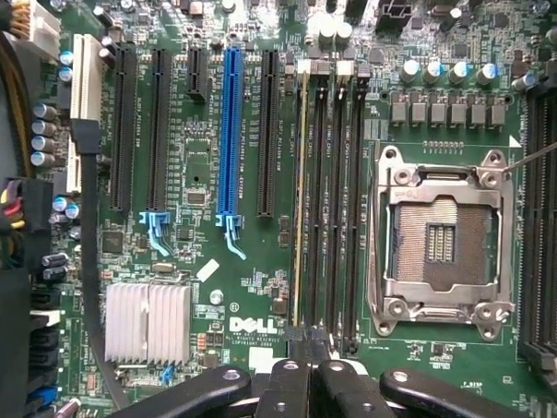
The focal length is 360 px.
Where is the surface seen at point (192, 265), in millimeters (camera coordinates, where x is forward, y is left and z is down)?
(204, 48, 32)

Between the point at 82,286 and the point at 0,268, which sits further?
the point at 82,286

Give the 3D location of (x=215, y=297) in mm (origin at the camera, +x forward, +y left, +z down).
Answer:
(201, 35, 49)

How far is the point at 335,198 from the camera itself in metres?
0.20

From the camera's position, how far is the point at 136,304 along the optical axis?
7.65 inches

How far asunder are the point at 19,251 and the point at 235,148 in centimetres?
12.2

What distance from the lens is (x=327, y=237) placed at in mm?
197

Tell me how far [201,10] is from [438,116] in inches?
5.65

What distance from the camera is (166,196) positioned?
205 mm

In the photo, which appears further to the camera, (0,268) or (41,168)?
(41,168)

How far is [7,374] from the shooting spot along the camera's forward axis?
0.17 meters

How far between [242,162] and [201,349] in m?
0.11

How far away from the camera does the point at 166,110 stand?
20.3cm

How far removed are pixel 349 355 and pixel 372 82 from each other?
0.15 meters

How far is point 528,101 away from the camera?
194 millimetres

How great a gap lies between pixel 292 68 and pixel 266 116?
0.03m

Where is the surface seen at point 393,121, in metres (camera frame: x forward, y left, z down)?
(0.195, -0.061, -0.047)

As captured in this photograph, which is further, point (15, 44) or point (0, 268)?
point (15, 44)

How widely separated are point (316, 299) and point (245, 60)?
0.455 ft

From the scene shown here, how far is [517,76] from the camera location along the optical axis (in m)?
0.20

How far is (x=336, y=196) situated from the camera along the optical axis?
0.20 metres
